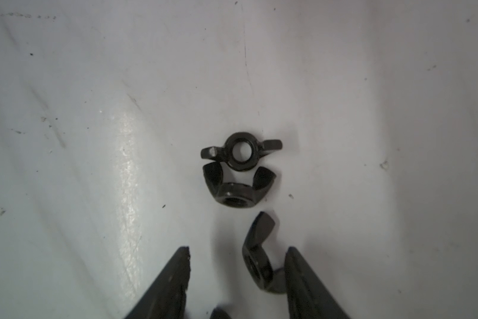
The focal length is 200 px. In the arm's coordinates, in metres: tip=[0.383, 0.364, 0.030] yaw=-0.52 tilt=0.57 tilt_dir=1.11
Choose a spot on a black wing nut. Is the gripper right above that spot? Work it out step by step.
Black wing nut: at (258, 254)
Where the gripper would land: (239, 248)
Gap right in the picture ≈ 0.010 m
Gap up in the picture ≈ 0.003 m
Picture right, in the arm's axes = (cos(yaw), sin(yaw)) = (cos(-0.52), sin(-0.52)) = (0.868, -0.497)
Picture up, in the arm's axes = (-sin(yaw), cos(yaw)) = (0.497, 0.868)
Move = gap right × picture right + gap up × picture up = 0.010 × (0.868, -0.497) + 0.003 × (0.497, 0.868) = (0.010, -0.002) m
Goal = tip + move = (0.383, 0.364) + (0.010, -0.002) = (0.393, 0.362) m
Length of the move = √(0.010² + (-0.002)²) = 0.010 m
Lined up (within 0.02 m)? 0.010 < 0.02, so yes
